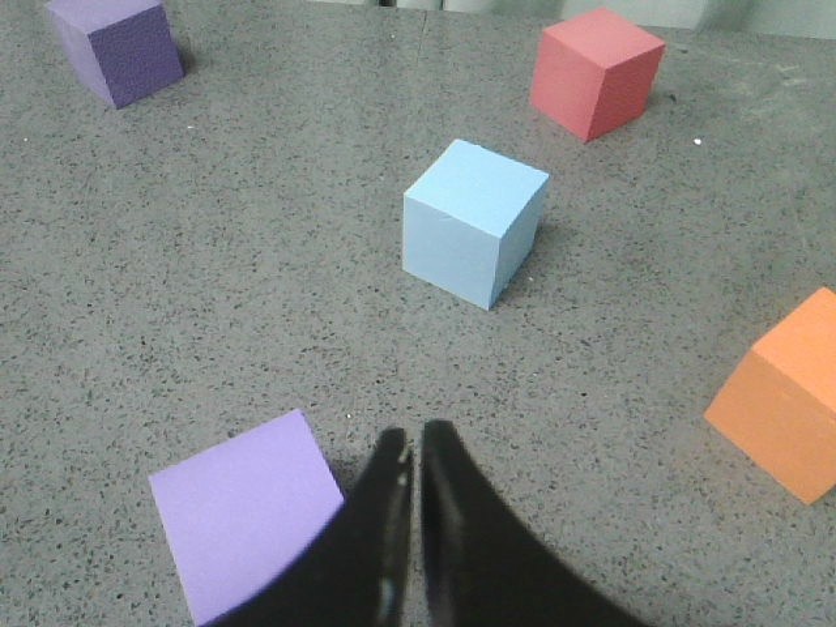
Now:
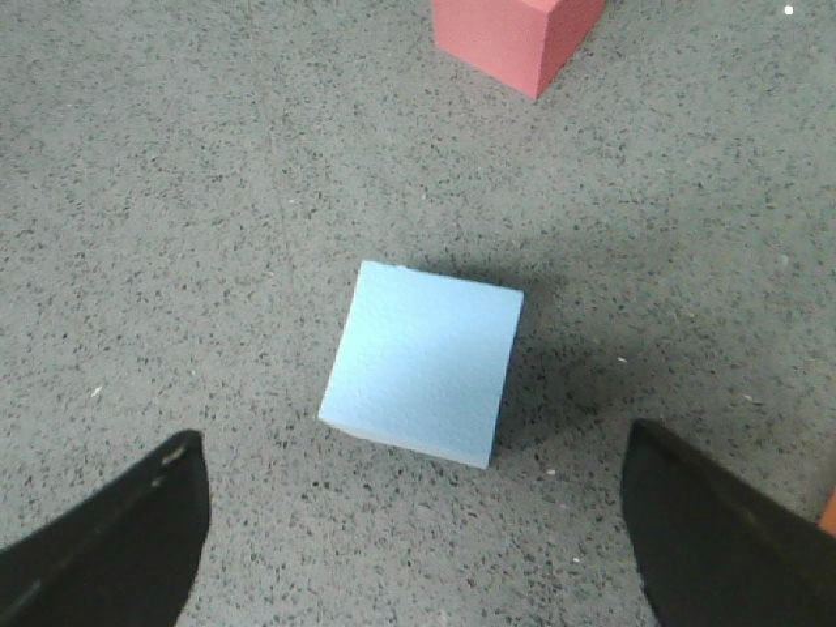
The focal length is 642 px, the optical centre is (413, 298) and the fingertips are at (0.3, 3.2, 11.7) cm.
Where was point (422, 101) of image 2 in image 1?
[511, 125]
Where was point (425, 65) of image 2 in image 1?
[519, 110]
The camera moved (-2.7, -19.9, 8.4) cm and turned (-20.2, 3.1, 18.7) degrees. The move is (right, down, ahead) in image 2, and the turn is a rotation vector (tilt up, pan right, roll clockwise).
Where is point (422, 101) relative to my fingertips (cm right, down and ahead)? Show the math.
In image 1: (511, 125)
Lens distortion: small
With the camera's turn undone = (511, 125) rotated by (20.2, -3.1, -18.7) degrees = (378, -173)
Disparity in y = -173 - 101 = -274 px
Pixels from centre = -173 - 298 = -471 px
Depth = (focal length * move down - pixels from centre * move ahead) / disparity = (642 * (-19.9) - (-471) * 8.4) / (-274) = (-12775.8 - (-3956.4)) / (-274) = -8819.4 / (-274) = 32.2 cm
Right of the camera = (x - centre x) * depth / focal length = (422 - 413) * 32.2 / 642 = 0.5 cm
Down from the camera = (y - centre y) * depth / focal length = (101 - 298) * 32.2 / 642 = -9.9 cm
Offset = (right, down, depth) - fingertips = (0.5, -9.9, 32.2) - (0.3, 3.2, 11.7) = (0.2, -13.1, 20.5) cm
Between the fingers? no
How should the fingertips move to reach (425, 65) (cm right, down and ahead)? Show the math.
In image 1: (519, 110)
Lens distortion: small
With the camera's turn undone = (519, 110) rotated by (20.2, -3.1, -18.7) degrees = (381, -197)
Disparity in y = -197 - 65 = -262 px
Pixels from centre = -197 - 298 = -495 px
Depth = (focal length * move down - pixels from centre * move ahead) / disparity = (642 * (-19.9) - (-495) * 8.4) / (-262) = (-12775.8 - (-4158)) / (-262) = -8617.8 / (-262) = 32.9 cm
Right of the camera = (x - centre x) * depth / focal length = (425 - 413) * 32.9 / 642 = 0.6 cm
Down from the camera = (y - centre y) * depth / focal length = (65 - 298) * 32.9 / 642 = -11.9 cm
Offset = (right, down, depth) - fingertips = (0.6, -11.9, 32.9) - (0.3, 3.2, 11.7) = (0.3, -15.1, 21.2) cm
Between the fingers? no
